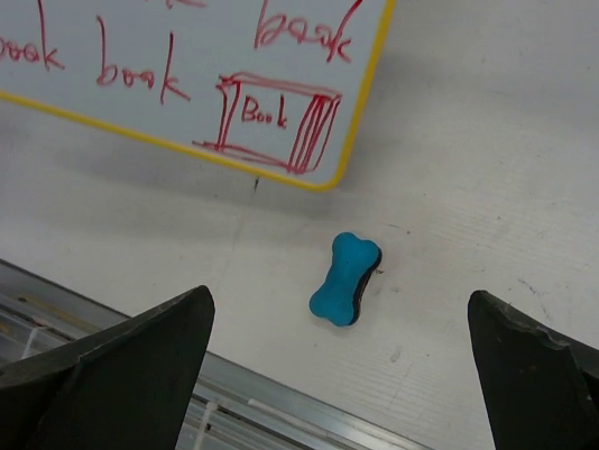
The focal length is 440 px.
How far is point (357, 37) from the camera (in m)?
0.247
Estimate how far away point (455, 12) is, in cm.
38.2
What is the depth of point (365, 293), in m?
0.367
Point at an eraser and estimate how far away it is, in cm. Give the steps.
Position in the image: (344, 275)
Edges: (329, 321), (361, 238)
Size in pixels = sqrt((361 - 329)**2 + (321 - 238)**2) = 89 px
Actual size ~ 7.1 cm
Distance = focal length * actual size / size in pixels = 440 * 7.1 / 89 = 35.1 cm
